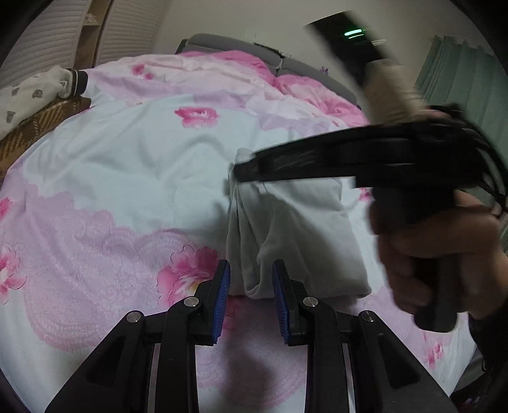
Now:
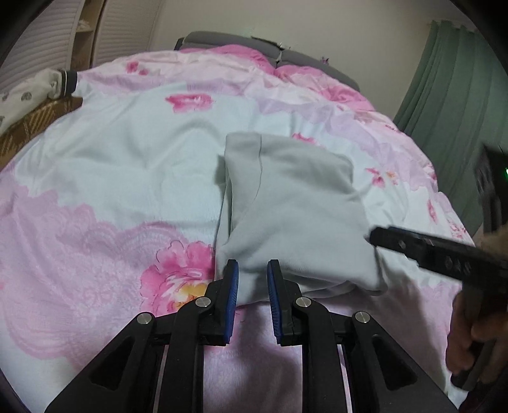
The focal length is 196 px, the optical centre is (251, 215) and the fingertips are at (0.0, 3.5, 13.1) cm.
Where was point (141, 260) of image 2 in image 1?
[157, 262]
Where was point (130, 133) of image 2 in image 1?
[142, 143]
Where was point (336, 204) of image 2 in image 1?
[326, 218]
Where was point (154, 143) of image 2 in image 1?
[165, 155]
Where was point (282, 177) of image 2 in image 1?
[281, 193]
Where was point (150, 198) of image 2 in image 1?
[165, 207]
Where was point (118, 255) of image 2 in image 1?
[136, 257]
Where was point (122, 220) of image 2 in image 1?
[139, 226]
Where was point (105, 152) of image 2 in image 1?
[119, 160]
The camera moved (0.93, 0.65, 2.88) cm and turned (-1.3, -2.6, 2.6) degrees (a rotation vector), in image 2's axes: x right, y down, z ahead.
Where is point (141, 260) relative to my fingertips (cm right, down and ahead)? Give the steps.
Same point in image 1: (157, 262)
Lens distortion: too large to triangulate
Estimated depth ~ 11.9 cm
Right of the camera ~ -7.8 cm
Down from the camera ~ 3.1 cm
From the fingertips = (right, down, depth) - fingertips = (-7.8, 3.1, 11.9) - (0.0, 3.5, 13.1) = (-7.8, -0.4, -1.2) cm
Between the fingers? no
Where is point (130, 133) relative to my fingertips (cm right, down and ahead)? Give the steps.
Same point in image 1: (142, 143)
Lens distortion: too large to triangulate
Estimated depth ~ 17.3 cm
Right of the camera ~ -13.6 cm
Down from the camera ~ -9.2 cm
From the fingertips = (right, down, depth) - fingertips = (-13.6, -9.2, 17.3) - (0.0, 3.5, 13.1) = (-13.6, -12.7, 4.2) cm
Between the fingers? no
